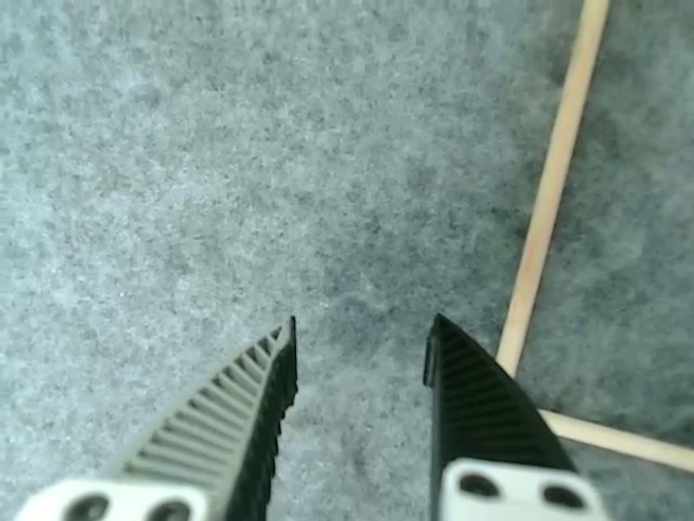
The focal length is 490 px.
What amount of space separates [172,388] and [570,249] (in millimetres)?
107

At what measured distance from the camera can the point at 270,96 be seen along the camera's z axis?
4.63 inches

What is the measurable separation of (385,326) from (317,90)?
0.060 metres

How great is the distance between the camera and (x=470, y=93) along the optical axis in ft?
0.371

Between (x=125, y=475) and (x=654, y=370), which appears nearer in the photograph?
(x=125, y=475)

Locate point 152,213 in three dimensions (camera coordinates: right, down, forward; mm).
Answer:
(-47, -11, 126)

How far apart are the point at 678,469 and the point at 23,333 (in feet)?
0.571

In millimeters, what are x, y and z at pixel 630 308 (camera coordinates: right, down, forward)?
(70, 13, 117)

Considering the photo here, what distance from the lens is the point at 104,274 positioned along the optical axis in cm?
13.0

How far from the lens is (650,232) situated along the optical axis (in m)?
0.114

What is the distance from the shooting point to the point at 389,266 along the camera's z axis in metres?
0.122

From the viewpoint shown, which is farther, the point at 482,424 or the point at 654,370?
the point at 654,370

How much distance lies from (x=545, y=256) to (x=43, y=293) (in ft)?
0.426

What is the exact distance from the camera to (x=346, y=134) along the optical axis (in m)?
0.117

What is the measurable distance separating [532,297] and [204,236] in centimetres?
8.2

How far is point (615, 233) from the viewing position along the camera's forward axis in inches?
4.53

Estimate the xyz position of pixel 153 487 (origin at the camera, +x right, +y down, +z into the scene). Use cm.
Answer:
(-2.6, 3.4, 7.2)

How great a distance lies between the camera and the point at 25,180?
0.129 meters

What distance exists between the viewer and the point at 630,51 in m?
0.108

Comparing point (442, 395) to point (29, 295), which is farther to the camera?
point (29, 295)

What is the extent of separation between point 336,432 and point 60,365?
78mm
